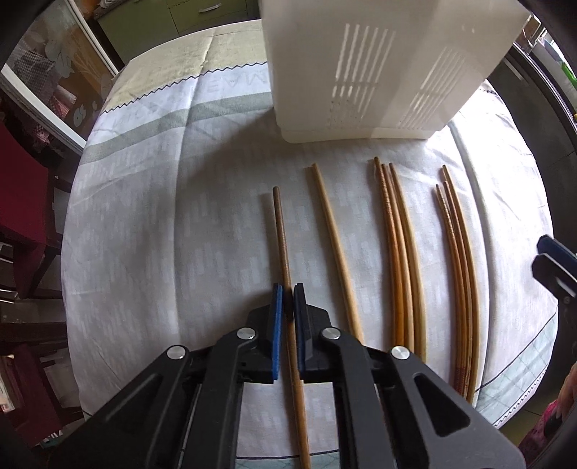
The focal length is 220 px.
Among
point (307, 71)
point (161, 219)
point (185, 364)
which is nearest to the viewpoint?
point (185, 364)

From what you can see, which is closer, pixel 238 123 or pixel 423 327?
pixel 423 327

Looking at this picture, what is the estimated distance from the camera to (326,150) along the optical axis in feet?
0.49

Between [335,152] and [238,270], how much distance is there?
0.344 feet

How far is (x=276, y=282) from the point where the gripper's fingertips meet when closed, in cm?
1.0

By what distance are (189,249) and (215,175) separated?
0.178 feet

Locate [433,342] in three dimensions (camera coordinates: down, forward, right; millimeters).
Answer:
(75, 120, 105)

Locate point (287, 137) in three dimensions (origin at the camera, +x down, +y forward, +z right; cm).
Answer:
(-6.9, 14.4, 0.1)

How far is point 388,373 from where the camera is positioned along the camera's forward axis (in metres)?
0.06

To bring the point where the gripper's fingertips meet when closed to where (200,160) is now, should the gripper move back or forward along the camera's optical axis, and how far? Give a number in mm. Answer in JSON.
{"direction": "forward", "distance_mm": 20}

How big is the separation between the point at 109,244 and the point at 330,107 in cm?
19.1

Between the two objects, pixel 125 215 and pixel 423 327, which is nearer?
pixel 423 327

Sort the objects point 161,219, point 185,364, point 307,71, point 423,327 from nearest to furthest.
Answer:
point 185,364
point 307,71
point 423,327
point 161,219

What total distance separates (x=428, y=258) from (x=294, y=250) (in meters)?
0.10

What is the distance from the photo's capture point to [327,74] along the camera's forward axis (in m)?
0.09

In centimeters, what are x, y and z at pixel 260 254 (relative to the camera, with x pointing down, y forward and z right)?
(1.1, 13.6, -1.6)

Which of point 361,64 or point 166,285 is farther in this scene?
point 166,285

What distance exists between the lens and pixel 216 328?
0.415 feet

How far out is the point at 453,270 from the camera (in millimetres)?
130

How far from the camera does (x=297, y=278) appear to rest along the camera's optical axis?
13.2 centimetres

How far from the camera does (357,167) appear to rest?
0.15 meters

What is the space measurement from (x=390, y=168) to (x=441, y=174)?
0.168ft

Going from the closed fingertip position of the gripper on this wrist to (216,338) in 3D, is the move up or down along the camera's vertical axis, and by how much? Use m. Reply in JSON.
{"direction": "down", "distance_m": 0.029}

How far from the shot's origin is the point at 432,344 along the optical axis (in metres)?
0.12

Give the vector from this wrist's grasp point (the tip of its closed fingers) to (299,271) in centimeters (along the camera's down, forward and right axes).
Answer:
(-1.4, 0.3, 0.8)

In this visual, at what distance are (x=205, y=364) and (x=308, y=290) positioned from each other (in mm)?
77

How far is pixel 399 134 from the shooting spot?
144mm
